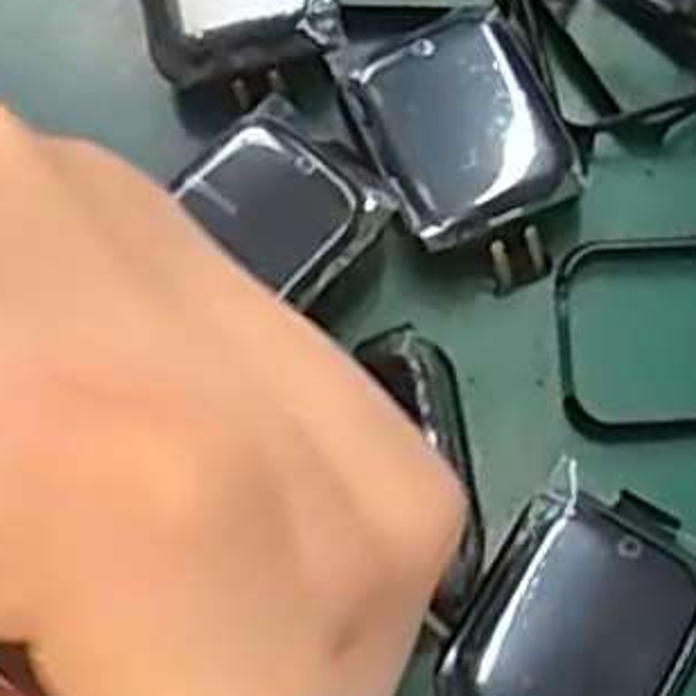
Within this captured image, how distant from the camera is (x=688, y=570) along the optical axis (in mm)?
233

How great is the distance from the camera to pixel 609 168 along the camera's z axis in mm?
279

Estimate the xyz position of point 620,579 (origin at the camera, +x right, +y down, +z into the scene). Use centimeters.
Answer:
(4.5, 3.8, 23.2)

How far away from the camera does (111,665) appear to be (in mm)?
88

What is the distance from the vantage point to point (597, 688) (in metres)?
0.23

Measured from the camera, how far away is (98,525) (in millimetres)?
88

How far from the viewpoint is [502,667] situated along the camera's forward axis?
0.762 feet

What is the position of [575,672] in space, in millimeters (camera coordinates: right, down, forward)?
(37, 52, 231)

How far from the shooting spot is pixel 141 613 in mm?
87

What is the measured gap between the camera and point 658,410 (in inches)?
9.80

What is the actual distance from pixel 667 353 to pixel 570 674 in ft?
0.20

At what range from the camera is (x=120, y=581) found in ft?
0.29

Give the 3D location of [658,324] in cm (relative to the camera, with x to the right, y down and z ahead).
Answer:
(5.8, -0.4, 26.0)
